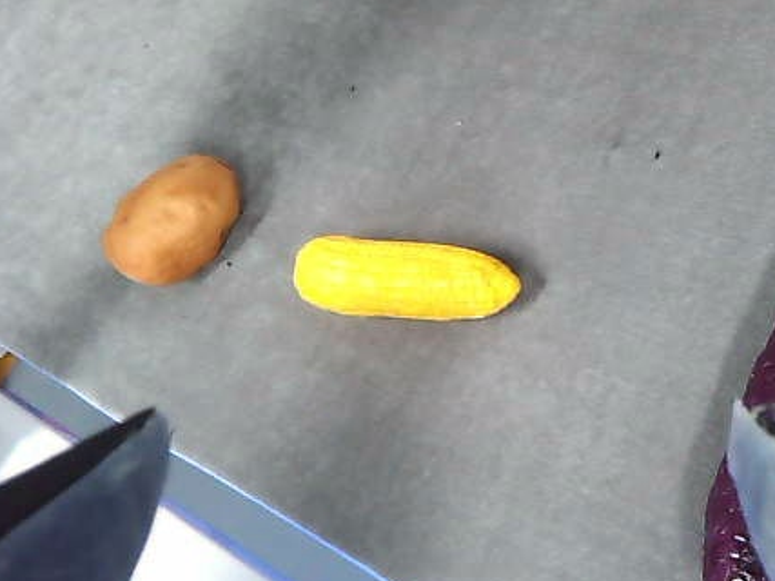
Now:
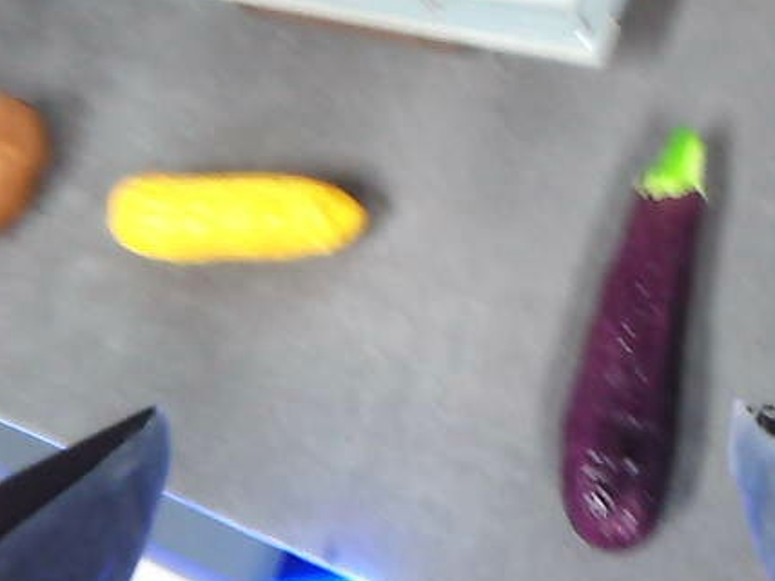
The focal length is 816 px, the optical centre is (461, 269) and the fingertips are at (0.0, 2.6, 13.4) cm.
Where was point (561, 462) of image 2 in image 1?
[702, 545]
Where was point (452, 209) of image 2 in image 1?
[603, 288]
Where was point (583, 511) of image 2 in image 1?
out of view
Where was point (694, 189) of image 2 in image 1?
out of view
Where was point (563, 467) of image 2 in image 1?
[704, 551]
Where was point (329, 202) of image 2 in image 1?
[489, 271]
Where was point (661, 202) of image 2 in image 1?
out of view
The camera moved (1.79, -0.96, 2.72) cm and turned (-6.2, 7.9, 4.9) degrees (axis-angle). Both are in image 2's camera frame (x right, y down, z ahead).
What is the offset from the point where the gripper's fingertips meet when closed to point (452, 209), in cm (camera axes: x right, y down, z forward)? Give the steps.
In image 1: (603, 288)
Lens distortion: small
With the camera's turn undone = (603, 288) rotated by (6.2, -7.9, -4.9) degrees = (487, 193)
Shift in x = 487 - 452 = 35 px
Pixels from centre = 487 - 461 = 26 px
Depth = (focal length * move right - pixels from centre * move ahead) / shift = (816 * 1.79 - 26 * 2.72) / 35 = (1460.64 - 70.72) / 35 = 1389.92 / 35 = 39.7 cm
Right of the camera = (x - centre x) * depth / focal length = (452 - 461) * 39.7 / 816 = -0.4 cm
Down from the camera = (y - centre y) * depth / focal length = (209 - 269) * 39.7 / 816 = -2.9 cm
From the fingertips = (right, down, depth) - fingertips = (-0.4, -2.9, 39.7) - (0.0, 2.6, 13.4) = (-0.4, -5.5, 26.3) cm
Between the fingers? no
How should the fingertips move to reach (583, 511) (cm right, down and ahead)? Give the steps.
In image 1: out of view, so can't triangulate
Depth by eye ~ 31.1 cm
Right of the camera = (x - centre x) * depth / focal length = (583 - 461) * 31.1 / 816 = 4.6 cm
Down from the camera = (y - centre y) * depth / focal length = (511 - 269) * 31.1 / 816 = 9.2 cm
From the fingertips = (right, down, depth) - fingertips = (4.6, 9.2, 31.1) - (0.0, 2.6, 13.4) = (4.6, 6.6, 17.7) cm
Between the fingers? no
